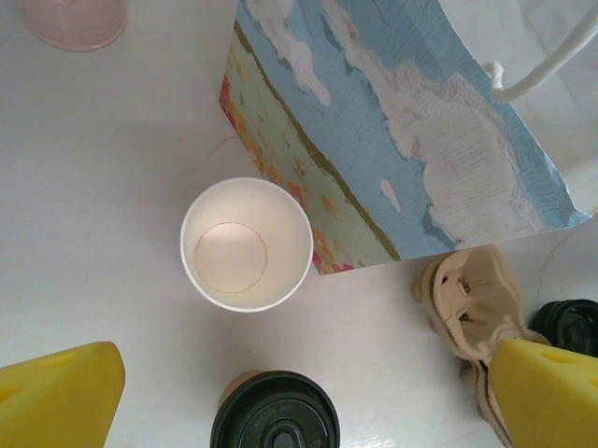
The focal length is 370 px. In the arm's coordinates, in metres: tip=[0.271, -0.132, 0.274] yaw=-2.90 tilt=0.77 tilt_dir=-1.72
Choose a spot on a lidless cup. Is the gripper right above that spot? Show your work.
Lidless cup: at (247, 245)
Spot straight below the gripper: (207, 330)
Offset right in the picture ~ 0.028 m
Offset up in the picture ~ 0.073 m
Picture right, in the arm's axes = (cos(yaw), sin(yaw)) = (cos(-2.90), sin(-2.90)) = (-0.971, -0.239)
Picture up, in the arm's axes = (-sin(yaw), cos(yaw)) = (0.239, -0.971)
Move = offset right * picture right + offset up * picture up = 0.028 * (-0.971, -0.239) + 0.073 * (0.239, -0.971) = (-0.010, -0.078) m
Goal = tip + move = (0.271, -0.132) + (-0.010, -0.078) = (0.261, -0.210) m
Distance to move = sqrt((-0.010)**2 + (-0.078)**2) = 0.079 m
Lined up (within 0.02 m)? 0.079 >= 0.02, so no
